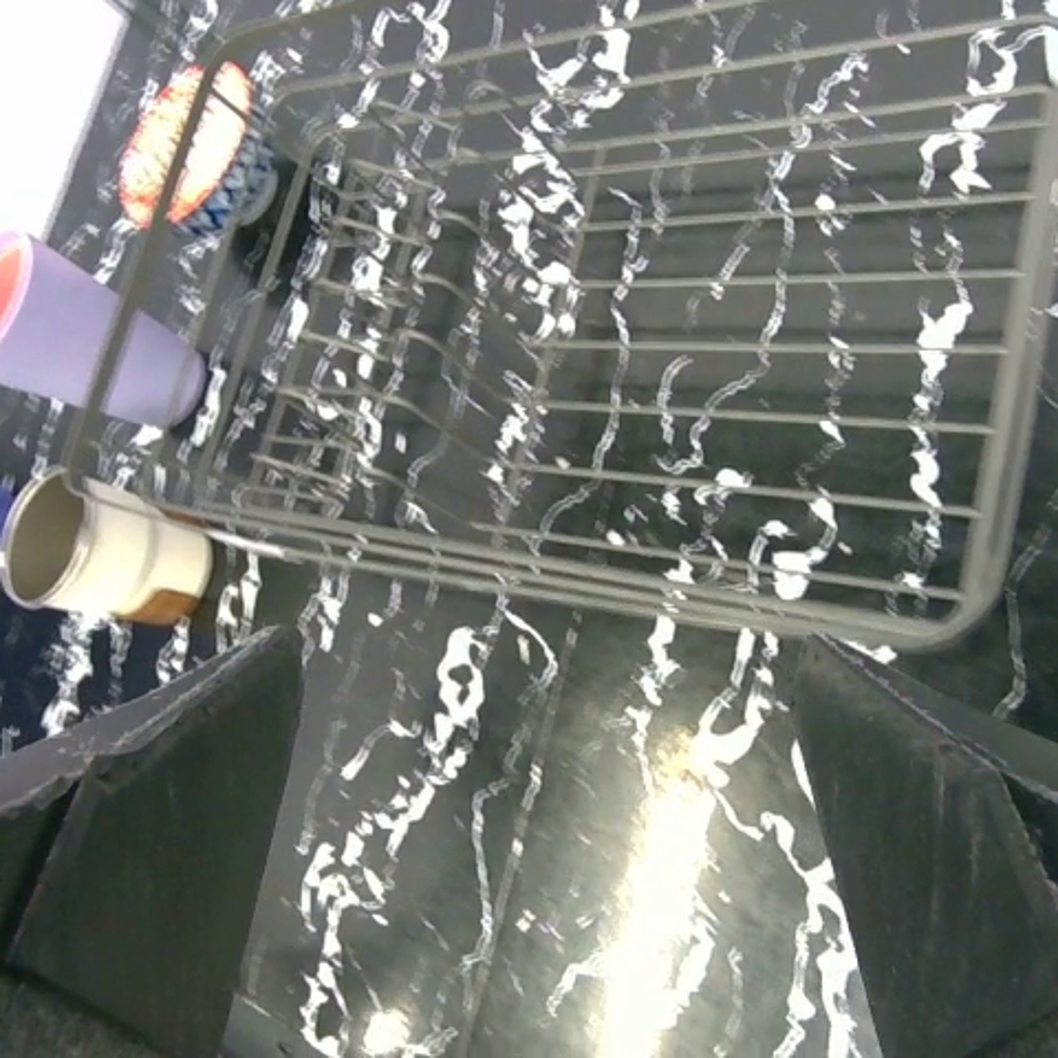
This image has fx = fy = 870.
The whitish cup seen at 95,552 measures 70 millimetres across.
